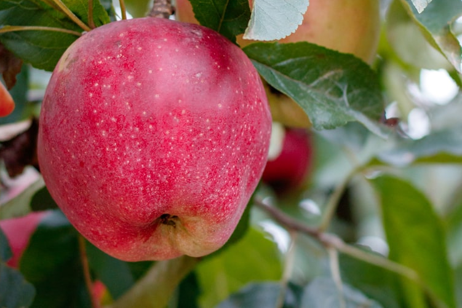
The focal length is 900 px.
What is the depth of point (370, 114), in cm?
33.9
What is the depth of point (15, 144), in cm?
36.8
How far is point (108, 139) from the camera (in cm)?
26.7
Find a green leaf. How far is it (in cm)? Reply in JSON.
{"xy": [321, 82], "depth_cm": 32.9}
